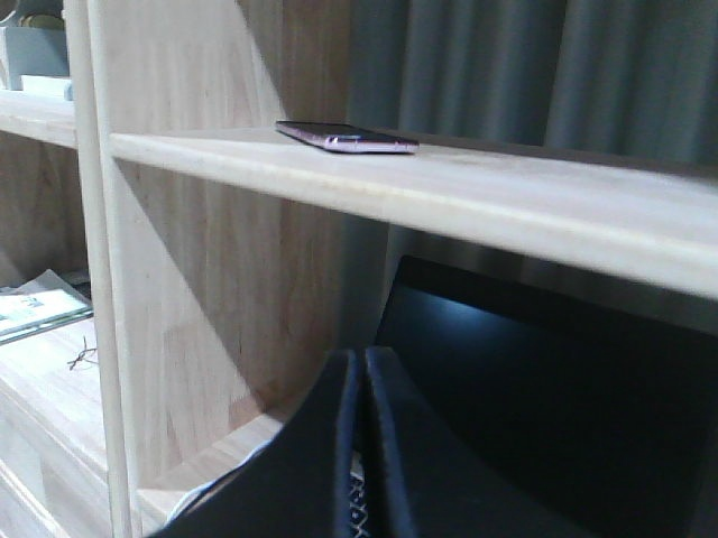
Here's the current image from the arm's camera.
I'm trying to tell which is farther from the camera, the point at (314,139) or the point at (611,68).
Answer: The point at (611,68)
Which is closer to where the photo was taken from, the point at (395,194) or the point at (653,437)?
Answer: The point at (395,194)
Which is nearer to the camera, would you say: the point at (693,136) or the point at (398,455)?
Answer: The point at (398,455)
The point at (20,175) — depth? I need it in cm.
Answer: Approx. 95.0 centimetres
